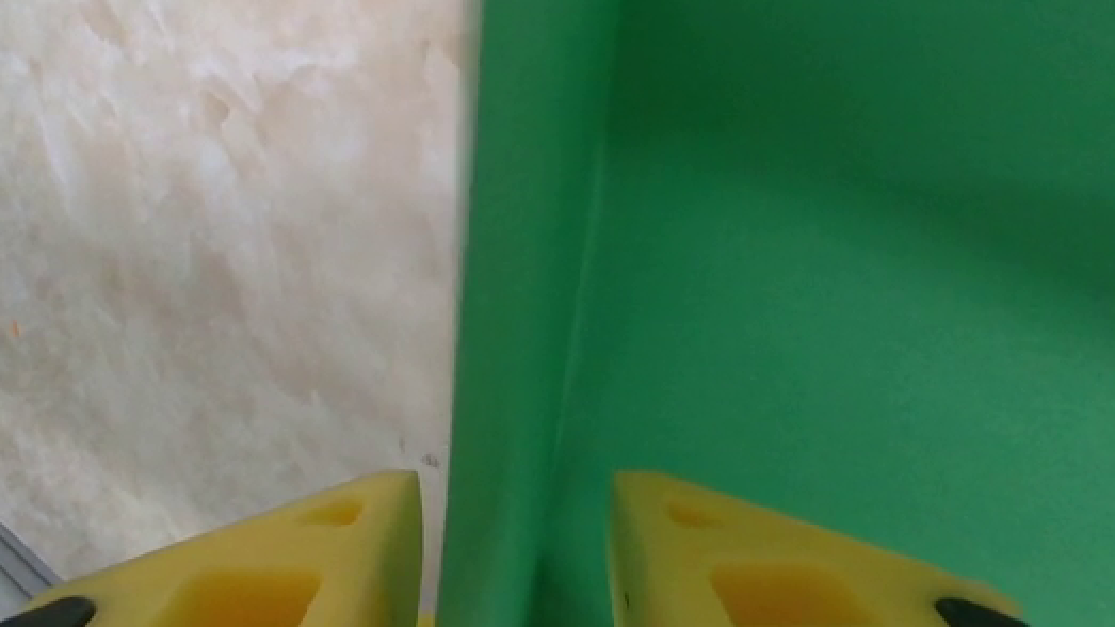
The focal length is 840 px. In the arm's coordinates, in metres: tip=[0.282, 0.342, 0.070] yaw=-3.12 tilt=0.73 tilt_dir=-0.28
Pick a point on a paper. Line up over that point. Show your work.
Paper: pixel (832, 291)
Where the gripper would land: (742, 345)
Error right in the image ≈ 0.013 m
Error up in the image ≈ 0.013 m
Image right, in the arm's axes = (cos(yaw), sin(yaw)) = (cos(-3.12), sin(-3.12)) = (-1.000, -0.022)
Image up, in the arm's axes = (-sin(yaw), cos(yaw)) = (0.022, -1.000)
Move = error right * image right + error up * image up = 0.013 * (-1.000, -0.022) + 0.013 * (0.022, -1.000) = (-0.013, -0.013) m
Goal = tip + move = (0.282, 0.342) + (-0.013, -0.013) = (0.269, 0.329) m
Length of the move = sqrt((-0.013)^2 + (-0.013)^2) = 0.018 m
Lined up already (within 0.02 m)? 0.018 < 0.02, so yes
